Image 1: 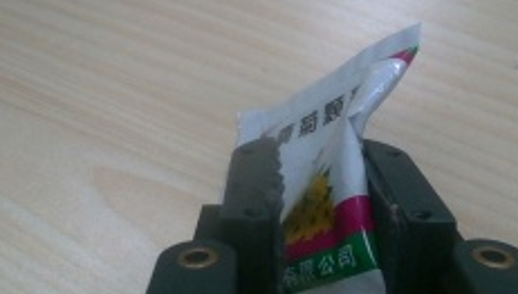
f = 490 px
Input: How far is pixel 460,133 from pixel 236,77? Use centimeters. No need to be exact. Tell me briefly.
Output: The segment joining pixel 460,133 and pixel 236,77 has a length of 8 cm.
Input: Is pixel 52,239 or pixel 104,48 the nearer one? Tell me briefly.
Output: Of pixel 104,48 and pixel 52,239, the one nearer the lens is pixel 52,239.
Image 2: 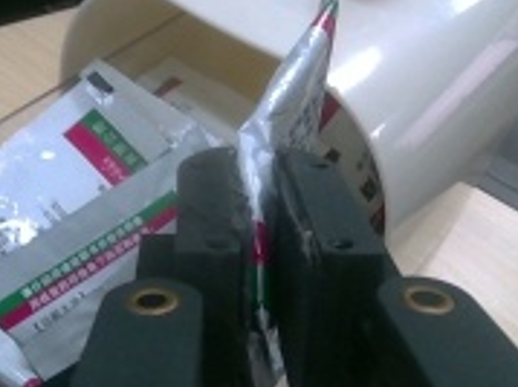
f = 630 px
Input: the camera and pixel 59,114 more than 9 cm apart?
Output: yes
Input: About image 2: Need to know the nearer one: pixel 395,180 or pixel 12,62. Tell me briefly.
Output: Looking at pixel 395,180 and pixel 12,62, the camera sits closer to pixel 395,180.
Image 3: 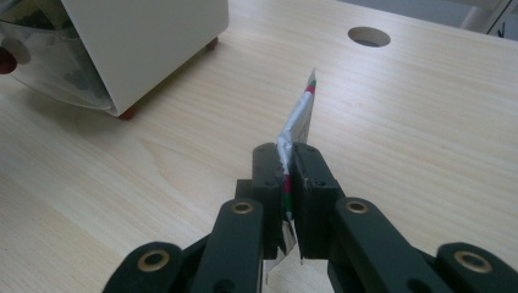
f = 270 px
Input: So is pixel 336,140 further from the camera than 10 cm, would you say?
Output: yes
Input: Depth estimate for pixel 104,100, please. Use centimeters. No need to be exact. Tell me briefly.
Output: The depth of pixel 104,100 is 18 cm.
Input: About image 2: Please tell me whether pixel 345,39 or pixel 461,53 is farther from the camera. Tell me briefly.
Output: Of pixel 345,39 and pixel 461,53, the one sitting further away is pixel 461,53.
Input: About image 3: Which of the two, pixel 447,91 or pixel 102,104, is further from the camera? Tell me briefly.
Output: Of pixel 447,91 and pixel 102,104, the more remote from the camera is pixel 447,91.
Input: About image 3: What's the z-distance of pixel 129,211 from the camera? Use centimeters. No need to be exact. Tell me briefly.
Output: The depth of pixel 129,211 is 16 cm.
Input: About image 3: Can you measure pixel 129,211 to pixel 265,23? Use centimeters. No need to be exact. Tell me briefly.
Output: The vector from pixel 129,211 to pixel 265,23 has a length of 27 cm.
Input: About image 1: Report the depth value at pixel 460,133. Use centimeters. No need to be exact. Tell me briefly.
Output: Measured from the camera, pixel 460,133 is 17 cm away.
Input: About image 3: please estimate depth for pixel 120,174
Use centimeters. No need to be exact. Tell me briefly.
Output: Pixel 120,174 lies at roughly 18 cm from the camera.
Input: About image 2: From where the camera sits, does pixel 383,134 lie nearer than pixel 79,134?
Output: yes
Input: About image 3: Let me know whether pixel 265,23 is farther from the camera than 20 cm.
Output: yes
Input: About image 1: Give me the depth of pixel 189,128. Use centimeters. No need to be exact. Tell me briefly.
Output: The z-distance from the camera to pixel 189,128 is 17 cm.
